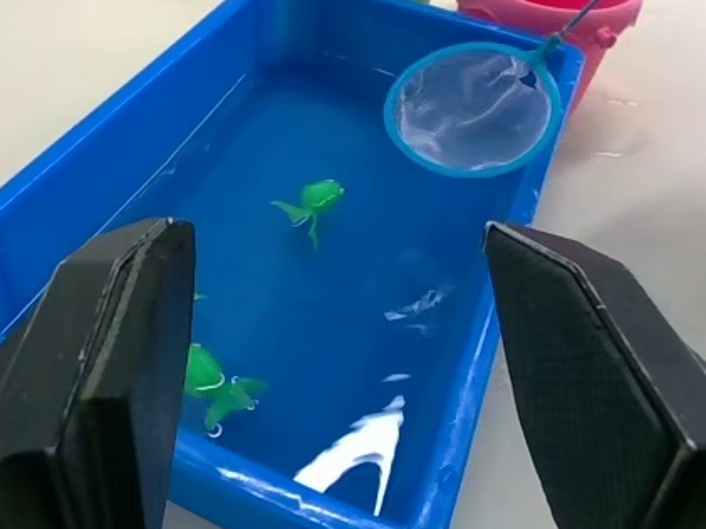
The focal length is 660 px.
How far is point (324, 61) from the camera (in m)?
0.399
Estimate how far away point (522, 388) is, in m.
0.086
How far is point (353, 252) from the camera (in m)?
0.298
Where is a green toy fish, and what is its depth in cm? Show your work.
Pixel: (324, 195)
Edges: (293, 225), (336, 182)
Size in the image = sqrt((336 - 293)^2 + (225 - 182)^2) = 61 px
Actual size: about 3.0 cm
Distance = focal length * actual size / size in the image = 660 * 3.0 / 61 = 32.5 cm
